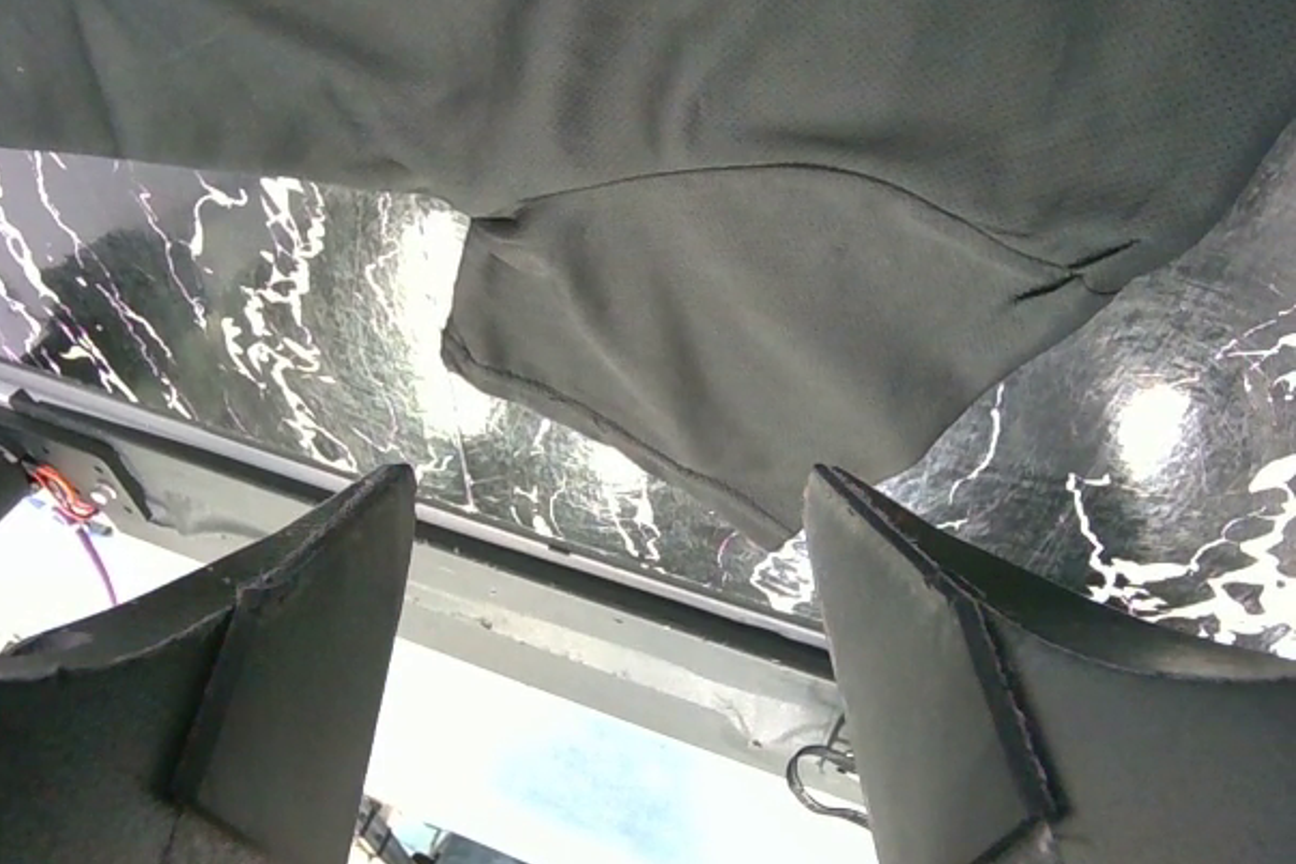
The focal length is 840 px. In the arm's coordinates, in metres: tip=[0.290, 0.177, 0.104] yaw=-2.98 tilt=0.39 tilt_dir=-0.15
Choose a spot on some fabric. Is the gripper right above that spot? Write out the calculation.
Fabric: at (811, 130)
Where the gripper would land: (745, 202)
Offset right in the picture ≈ 0.014 m
Offset up in the picture ≈ 0.022 m
Picture right, in the arm's axes = (cos(yaw), sin(yaw)) = (cos(-2.98), sin(-2.98)) = (-0.987, -0.161)
Picture up, in the arm's axes = (-sin(yaw), cos(yaw)) = (0.161, -0.987)
Move = offset right * picture right + offset up * picture up = 0.014 * (-0.987, -0.161) + 0.022 * (0.161, -0.987) = (-0.010, -0.024) m
Goal = tip + move = (0.290, 0.177) + (-0.010, -0.024) = (0.280, 0.153) m
Length of the move = sqrt((-0.010)^2 + (-0.024)^2) = 0.026 m
Lined up (within 0.02 m)? 0.026 >= 0.02, so no
